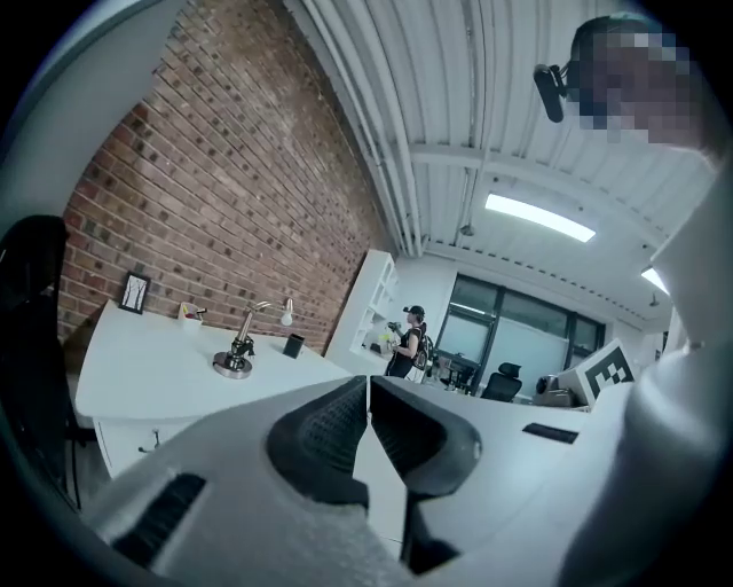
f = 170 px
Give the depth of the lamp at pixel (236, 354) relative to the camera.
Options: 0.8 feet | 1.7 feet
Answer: 1.7 feet
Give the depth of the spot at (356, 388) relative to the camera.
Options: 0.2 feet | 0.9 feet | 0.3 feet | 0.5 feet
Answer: 0.3 feet
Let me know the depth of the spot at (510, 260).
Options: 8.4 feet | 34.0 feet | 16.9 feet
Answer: 8.4 feet
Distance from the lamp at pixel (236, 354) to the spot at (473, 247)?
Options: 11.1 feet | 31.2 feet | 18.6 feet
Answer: 11.1 feet
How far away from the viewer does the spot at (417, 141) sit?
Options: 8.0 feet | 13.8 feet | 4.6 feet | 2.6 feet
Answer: 4.6 feet
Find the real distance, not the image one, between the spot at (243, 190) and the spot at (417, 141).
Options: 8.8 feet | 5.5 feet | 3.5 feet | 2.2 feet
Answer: 5.5 feet
